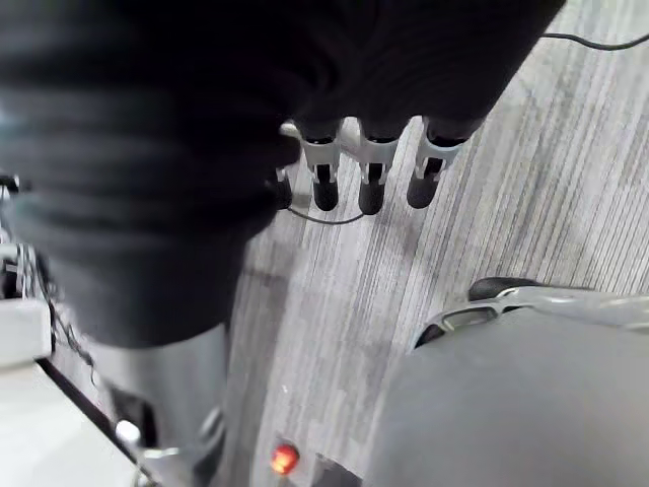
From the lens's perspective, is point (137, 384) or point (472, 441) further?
point (472, 441)

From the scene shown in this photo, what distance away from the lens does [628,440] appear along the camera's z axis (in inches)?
4.88

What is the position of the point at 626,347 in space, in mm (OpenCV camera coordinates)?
(173, 52, 169)

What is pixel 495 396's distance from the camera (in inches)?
6.81

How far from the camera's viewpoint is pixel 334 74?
0.212ft

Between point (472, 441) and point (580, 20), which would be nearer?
point (472, 441)

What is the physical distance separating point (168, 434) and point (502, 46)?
11.6 cm

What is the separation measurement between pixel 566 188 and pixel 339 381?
0.529m

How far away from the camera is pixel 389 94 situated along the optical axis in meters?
0.077

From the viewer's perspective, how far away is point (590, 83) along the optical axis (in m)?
0.461

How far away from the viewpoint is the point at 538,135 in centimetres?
49.2

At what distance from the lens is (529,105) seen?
0.498m

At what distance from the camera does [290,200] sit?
701 mm

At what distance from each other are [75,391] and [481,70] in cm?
145.3

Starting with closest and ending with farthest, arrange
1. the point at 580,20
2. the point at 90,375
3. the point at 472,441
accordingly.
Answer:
the point at 472,441, the point at 580,20, the point at 90,375

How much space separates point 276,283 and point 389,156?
0.584 m

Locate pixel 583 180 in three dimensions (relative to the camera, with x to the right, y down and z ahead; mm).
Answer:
(408, -115, 467)

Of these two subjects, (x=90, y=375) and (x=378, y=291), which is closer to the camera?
(x=378, y=291)

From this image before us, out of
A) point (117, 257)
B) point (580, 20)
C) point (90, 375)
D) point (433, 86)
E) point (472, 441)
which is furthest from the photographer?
point (90, 375)

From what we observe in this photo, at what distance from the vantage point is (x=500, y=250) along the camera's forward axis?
516 millimetres

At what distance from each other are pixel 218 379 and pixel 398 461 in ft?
0.459

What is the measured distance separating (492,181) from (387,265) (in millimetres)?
229

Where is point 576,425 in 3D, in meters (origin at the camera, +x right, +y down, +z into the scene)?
(0.119, 0.078, 0.139)
